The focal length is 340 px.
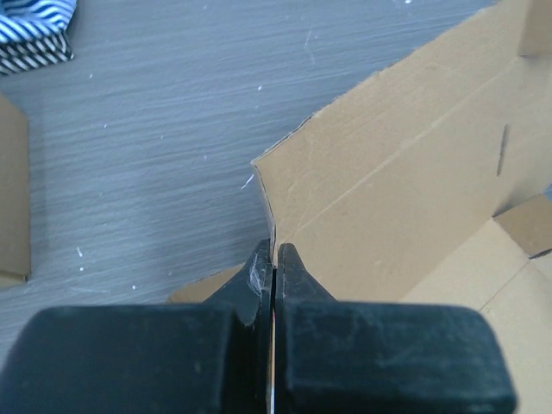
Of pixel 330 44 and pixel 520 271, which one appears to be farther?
pixel 330 44

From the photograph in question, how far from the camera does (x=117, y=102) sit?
0.392 m

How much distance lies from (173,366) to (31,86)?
479 millimetres

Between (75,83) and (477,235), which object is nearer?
(477,235)

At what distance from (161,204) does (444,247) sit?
297 millimetres

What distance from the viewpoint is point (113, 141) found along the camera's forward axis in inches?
14.85

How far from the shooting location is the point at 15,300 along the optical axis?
12.57 inches

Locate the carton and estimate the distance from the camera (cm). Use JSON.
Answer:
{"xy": [10, 198], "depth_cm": 31.8}

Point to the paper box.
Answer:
[405,172]

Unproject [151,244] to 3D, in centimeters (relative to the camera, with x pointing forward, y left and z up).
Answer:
(34.5, 12.8, -3.7)

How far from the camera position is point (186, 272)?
34.0 centimetres

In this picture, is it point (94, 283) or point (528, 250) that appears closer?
point (94, 283)

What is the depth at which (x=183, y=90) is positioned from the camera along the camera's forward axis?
40.4 centimetres

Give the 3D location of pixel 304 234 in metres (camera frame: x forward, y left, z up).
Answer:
(0.189, -0.015, -0.014)

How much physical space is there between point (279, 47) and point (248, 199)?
0.213m

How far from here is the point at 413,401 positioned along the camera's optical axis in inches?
1.15

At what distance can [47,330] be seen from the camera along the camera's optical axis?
33 mm

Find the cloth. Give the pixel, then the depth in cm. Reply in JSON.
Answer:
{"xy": [34, 30], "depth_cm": 36.7}

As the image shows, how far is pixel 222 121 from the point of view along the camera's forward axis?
395 mm

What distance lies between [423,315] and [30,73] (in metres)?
0.502
